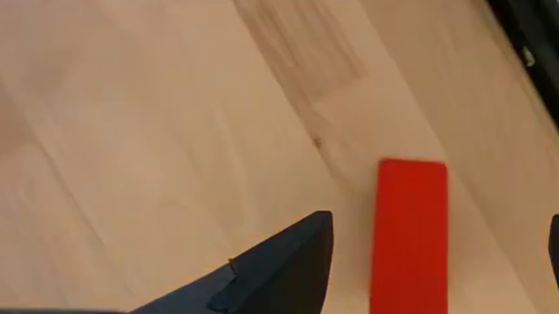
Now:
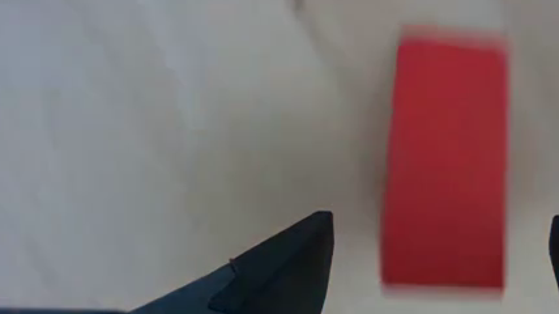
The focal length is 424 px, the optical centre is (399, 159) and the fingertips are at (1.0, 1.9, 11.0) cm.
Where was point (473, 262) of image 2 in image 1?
[429, 303]
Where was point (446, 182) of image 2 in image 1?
[407, 251]
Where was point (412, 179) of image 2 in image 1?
[386, 250]
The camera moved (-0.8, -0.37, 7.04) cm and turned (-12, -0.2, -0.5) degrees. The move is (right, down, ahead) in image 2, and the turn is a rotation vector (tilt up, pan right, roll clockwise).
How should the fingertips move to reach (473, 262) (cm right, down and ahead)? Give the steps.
Match in image 1: (429, 303)
Lens distortion: small
Without the rotation = (429, 303) rotated by (12, 0.2, 0.5) degrees = (428, 210)
Shift in y = 210 - 262 = -52 px
Pixels from centre = 210 - 159 = 51 px
Depth = (focal length · move down - pixels from centre · move ahead) / shift = (424 · (-0.37) - 51 · 7.04) / (-52) = (-156.88 - 359.04) / (-52) = -515.92 / (-52) = 9.9 cm
Right of the camera = (x - centre x) · depth / focal length = (473 - 399) · 9.9 / 424 = 1.7 cm
Down from the camera = (y - centre y) · depth / focal length = (262 - 159) · 9.9 / 424 = 2.4 cm
Offset = (right, down, depth) - fingertips = (1.7, 2.4, 9.9) - (1.0, 1.9, 11.0) = (0.7, 0.5, -1.1) cm
Between the fingers? yes
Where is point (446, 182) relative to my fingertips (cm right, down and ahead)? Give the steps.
Match in image 1: (407, 251)
Lens distortion: small
Without the rotation = (407, 251) rotated by (12, 0.2, 0.5) degrees = (408, 161)
Shift in x = 408 - 446 = -38 px
Pixels from centre = 408 - 399 = 9 px
Depth = (focal length · move right - pixels from centre · move ahead) / shift = (424 · (-0.8) - 9 · 7.04) / (-38) = (-339.2 - 63.36) / (-38) = -402.56 / (-38) = 10.6 cm
Right of the camera = (x - centre x) · depth / focal length = (446 - 399) · 10.6 / 424 = 1.2 cm
Down from the camera = (y - centre y) · depth / focal length = (182 - 159) · 10.6 / 424 = 0.6 cm
Offset = (right, down, depth) - fingertips = (1.2, 0.6, 10.6) - (1.0, 1.9, 11.0) = (0.2, -1.3, -0.4) cm
Between the fingers? maybe
